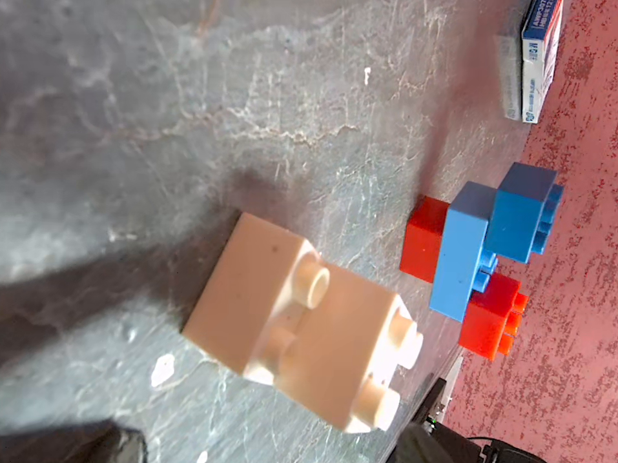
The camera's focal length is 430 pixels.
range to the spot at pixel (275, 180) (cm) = 11.6
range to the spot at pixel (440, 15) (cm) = 18.7
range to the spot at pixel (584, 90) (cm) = 65.3
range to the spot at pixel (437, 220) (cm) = 24.6
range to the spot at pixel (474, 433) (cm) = 81.5
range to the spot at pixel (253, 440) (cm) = 15.7
